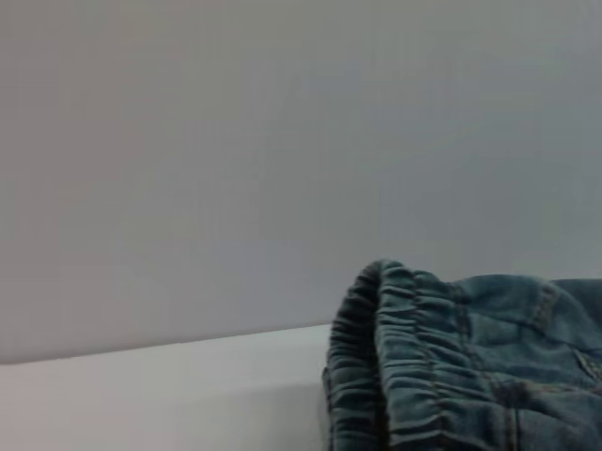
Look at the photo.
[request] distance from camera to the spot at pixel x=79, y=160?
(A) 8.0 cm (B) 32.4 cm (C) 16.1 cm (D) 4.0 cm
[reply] B
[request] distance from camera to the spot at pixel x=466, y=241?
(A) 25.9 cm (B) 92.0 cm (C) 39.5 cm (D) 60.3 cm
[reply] C
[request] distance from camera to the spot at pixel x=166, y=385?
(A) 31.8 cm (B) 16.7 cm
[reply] A
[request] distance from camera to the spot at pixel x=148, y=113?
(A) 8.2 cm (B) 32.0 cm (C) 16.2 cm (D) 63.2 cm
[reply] B
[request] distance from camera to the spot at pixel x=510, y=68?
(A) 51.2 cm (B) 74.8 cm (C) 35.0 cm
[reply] C
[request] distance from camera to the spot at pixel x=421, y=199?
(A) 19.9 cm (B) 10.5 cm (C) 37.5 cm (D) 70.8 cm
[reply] C
